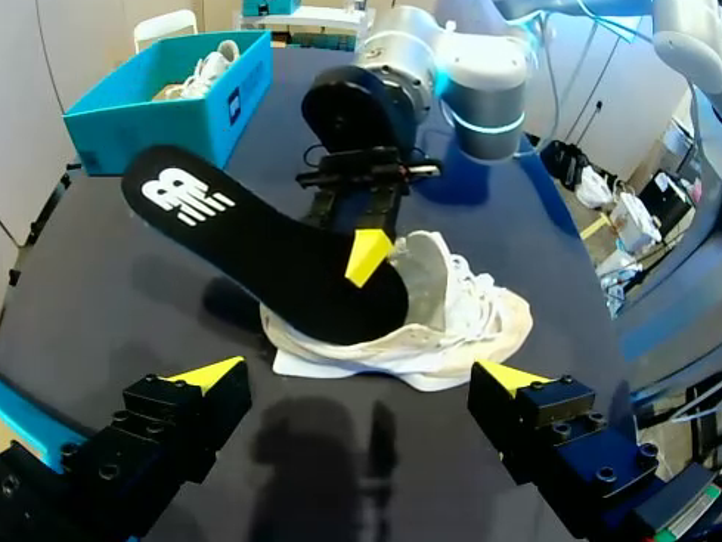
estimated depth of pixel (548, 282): 16.2 inches.
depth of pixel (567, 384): 2.8 inches.
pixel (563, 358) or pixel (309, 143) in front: Pixel (563, 358).
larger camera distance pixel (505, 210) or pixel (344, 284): Pixel (505, 210).
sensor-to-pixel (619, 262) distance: 47.8 inches.
